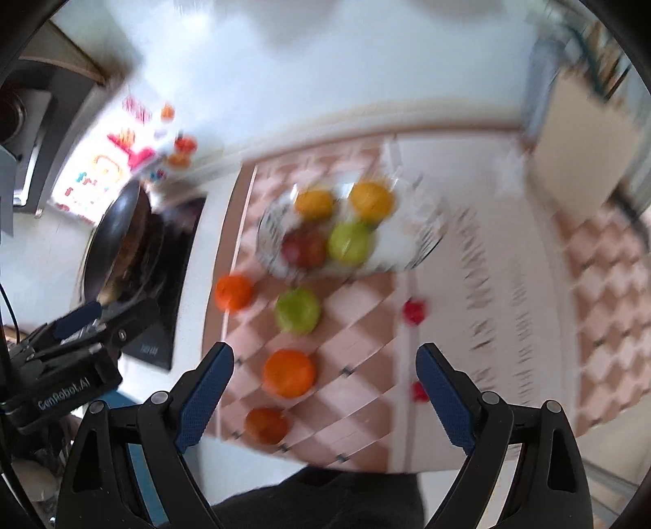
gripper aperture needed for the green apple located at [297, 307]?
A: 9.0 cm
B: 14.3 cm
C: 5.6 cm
C: 5.6 cm
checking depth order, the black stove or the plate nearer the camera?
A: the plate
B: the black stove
A: the plate
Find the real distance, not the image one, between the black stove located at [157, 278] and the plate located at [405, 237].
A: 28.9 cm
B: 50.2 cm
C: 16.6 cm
B: 50.2 cm
